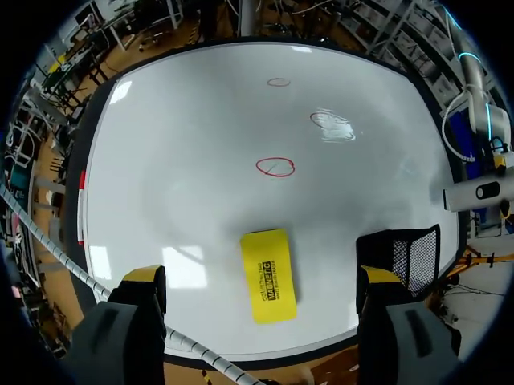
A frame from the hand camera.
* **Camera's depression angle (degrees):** 79
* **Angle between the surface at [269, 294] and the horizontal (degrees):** 1
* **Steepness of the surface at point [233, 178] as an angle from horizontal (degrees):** 0
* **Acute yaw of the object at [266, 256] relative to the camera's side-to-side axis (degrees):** 82
